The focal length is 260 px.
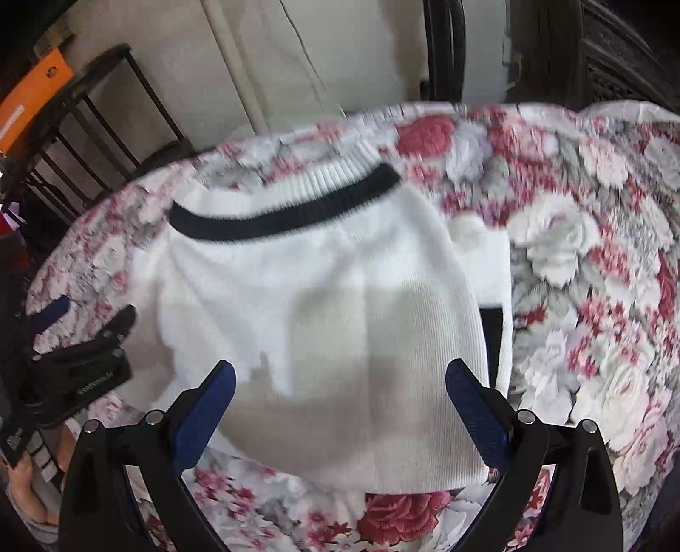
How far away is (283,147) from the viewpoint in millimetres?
266

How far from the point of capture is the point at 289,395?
170 mm

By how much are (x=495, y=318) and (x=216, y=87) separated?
2.684 feet

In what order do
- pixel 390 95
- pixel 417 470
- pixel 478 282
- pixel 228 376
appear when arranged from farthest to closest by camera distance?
pixel 390 95, pixel 478 282, pixel 417 470, pixel 228 376

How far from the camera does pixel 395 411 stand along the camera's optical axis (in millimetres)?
148

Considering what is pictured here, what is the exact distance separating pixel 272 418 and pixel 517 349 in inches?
7.12

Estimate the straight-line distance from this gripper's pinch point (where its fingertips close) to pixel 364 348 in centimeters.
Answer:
4.7

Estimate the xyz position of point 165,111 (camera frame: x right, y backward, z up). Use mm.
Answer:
(-545, -523, 549)

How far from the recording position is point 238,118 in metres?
0.606

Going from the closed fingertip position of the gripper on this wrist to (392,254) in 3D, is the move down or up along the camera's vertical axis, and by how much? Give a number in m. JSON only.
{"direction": "up", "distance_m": 0.062}

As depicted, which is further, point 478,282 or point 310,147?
point 310,147

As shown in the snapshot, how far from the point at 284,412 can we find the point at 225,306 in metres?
0.105

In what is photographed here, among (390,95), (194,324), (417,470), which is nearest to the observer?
(417,470)

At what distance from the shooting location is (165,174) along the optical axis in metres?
0.320

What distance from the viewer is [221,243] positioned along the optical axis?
23.4 cm

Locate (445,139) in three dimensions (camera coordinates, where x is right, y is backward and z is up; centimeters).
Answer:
(10.0, -20.4, 14.2)

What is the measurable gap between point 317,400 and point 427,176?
7.73 inches

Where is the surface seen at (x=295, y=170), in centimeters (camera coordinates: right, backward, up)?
(-4.7, -24.6, 12.2)

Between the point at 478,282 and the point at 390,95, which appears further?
the point at 390,95

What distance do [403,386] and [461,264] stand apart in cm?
9.5

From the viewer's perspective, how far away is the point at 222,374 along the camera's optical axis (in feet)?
0.315

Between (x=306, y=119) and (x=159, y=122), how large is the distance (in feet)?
1.735

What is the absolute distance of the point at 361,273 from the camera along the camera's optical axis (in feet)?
0.641

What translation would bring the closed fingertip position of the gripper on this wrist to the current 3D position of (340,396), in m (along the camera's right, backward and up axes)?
(-0.002, -0.034, -0.036)

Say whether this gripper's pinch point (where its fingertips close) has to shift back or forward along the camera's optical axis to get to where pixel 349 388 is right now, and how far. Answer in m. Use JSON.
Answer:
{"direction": "forward", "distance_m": 0.035}

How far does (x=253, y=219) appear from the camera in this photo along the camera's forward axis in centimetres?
23.2

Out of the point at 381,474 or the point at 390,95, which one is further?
the point at 390,95
